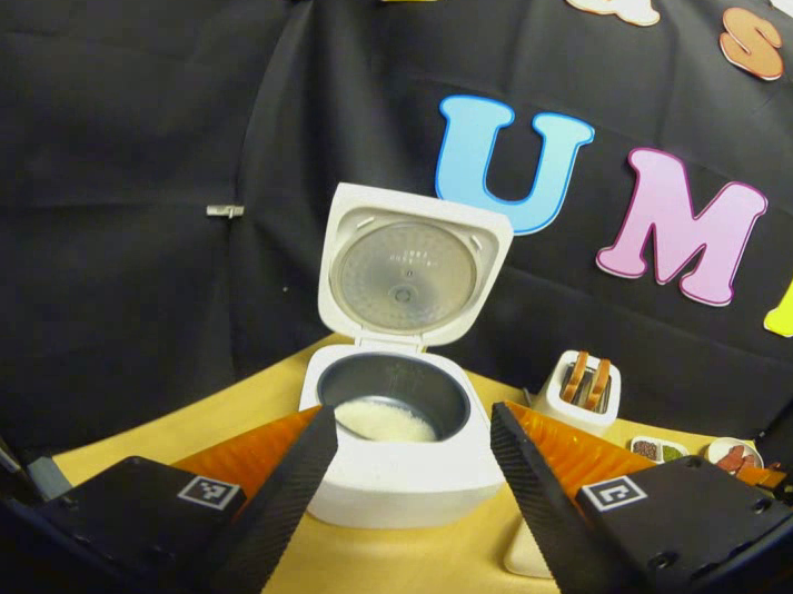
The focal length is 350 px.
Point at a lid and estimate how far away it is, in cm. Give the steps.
Position in the image: (414, 248)
Edges: (323, 254), (490, 286)
Size in pixels = sqrt((490 - 323)**2 + (286 - 254)**2) = 170 px
Real size ~ 24.0 cm
Depth = focal length * real size / size in pixels = 350 * 24.0 / 170 = 49.4 cm
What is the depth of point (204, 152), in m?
0.74
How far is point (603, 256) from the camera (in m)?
0.64
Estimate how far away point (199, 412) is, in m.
0.45
